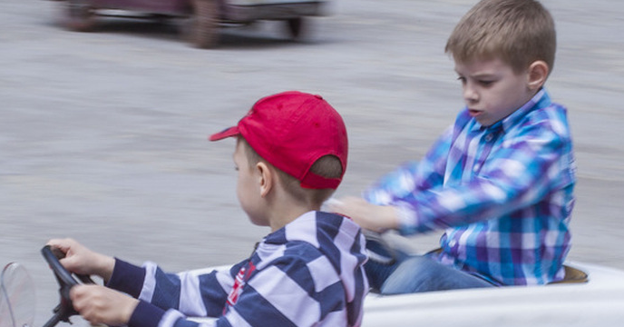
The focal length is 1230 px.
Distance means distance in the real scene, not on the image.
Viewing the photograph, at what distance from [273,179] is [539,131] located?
1146mm

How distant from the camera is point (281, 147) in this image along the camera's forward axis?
2716mm

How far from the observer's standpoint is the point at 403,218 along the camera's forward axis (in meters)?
3.43

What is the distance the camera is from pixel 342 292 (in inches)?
109

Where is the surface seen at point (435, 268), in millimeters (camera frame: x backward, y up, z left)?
(-3593, -306, -362)

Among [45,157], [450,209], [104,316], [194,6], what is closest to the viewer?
[104,316]

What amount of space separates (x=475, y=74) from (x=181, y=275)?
108 cm

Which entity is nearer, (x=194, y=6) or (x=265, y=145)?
(x=265, y=145)

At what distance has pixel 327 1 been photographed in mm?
11309

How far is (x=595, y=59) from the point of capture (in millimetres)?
10958

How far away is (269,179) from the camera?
109 inches

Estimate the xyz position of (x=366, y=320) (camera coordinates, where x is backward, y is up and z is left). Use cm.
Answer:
(-338, -43, -15)

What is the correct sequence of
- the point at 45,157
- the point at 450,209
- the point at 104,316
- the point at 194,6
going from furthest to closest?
the point at 194,6
the point at 45,157
the point at 450,209
the point at 104,316

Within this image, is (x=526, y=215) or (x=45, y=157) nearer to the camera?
(x=526, y=215)

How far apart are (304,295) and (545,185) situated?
46.0 inches

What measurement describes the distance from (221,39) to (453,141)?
26.0ft

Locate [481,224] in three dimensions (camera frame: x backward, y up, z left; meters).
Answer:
(-3.75, -0.19, -0.52)

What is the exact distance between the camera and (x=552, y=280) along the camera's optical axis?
3.75 m

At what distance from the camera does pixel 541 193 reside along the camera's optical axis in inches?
142

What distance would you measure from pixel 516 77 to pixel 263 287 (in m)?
1.29

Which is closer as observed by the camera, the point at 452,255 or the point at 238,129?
the point at 238,129

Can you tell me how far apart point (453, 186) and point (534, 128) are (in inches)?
11.5

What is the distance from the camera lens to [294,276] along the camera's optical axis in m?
2.69
